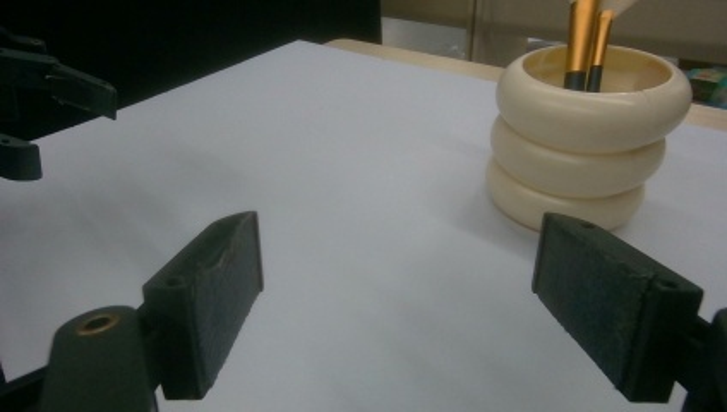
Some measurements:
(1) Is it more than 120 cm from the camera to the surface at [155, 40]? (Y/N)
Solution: N.
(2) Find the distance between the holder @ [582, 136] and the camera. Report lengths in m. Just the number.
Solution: 0.203
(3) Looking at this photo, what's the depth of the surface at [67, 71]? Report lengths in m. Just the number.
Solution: 0.237
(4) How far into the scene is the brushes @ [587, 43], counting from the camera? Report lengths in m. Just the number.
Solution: 0.240
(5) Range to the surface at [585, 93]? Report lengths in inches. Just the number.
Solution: 7.9
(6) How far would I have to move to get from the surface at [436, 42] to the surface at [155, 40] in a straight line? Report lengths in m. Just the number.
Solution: 1.636
